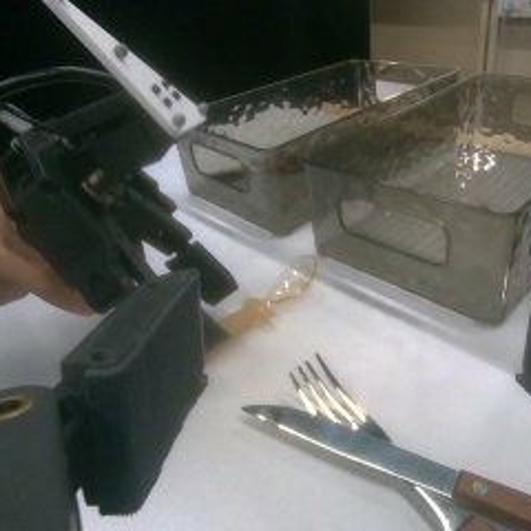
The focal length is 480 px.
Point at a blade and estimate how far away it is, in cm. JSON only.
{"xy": [357, 448], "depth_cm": 21.9}
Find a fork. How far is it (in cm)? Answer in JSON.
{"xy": [326, 401], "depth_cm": 25.3}
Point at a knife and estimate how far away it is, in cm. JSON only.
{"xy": [507, 505], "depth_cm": 18.6}
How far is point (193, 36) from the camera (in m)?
1.129
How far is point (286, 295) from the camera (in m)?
0.332
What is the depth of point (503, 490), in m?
0.191
